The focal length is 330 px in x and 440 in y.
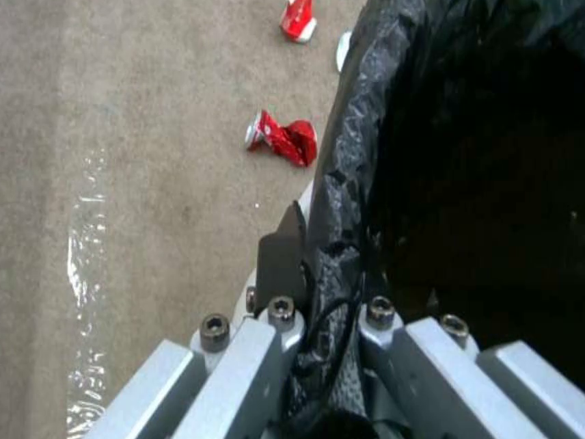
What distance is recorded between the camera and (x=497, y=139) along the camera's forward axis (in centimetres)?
19.1

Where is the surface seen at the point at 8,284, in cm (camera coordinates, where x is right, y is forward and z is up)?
(-36.9, 41.2, -6.3)

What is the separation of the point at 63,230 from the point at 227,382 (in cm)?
49.3

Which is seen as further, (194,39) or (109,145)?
(194,39)

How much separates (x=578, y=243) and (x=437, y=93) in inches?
4.41

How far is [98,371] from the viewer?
1.311ft

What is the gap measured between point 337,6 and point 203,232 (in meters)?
0.571

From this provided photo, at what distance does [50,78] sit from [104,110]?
0.335 ft

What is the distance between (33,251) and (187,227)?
0.678 ft

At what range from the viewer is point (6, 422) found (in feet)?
1.172

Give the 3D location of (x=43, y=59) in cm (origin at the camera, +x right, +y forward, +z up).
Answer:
(-43.4, 56.2, 21.0)

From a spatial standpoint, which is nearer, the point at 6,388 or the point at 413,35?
the point at 413,35

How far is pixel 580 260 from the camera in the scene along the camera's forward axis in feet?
0.652

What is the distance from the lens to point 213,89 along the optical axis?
62.7cm

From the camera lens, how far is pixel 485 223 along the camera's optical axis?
214 mm

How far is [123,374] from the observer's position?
15.96 inches

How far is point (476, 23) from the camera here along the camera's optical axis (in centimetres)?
15.4

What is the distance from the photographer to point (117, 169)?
20.26 inches

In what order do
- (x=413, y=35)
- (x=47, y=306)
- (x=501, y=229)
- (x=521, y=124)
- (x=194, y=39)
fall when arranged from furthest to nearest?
(x=194, y=39)
(x=47, y=306)
(x=501, y=229)
(x=521, y=124)
(x=413, y=35)

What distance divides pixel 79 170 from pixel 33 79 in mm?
167

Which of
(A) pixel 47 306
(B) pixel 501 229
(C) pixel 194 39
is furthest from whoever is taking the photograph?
(C) pixel 194 39

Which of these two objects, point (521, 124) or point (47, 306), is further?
point (47, 306)

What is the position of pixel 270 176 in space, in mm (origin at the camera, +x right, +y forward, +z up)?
(-38, 579, 56)
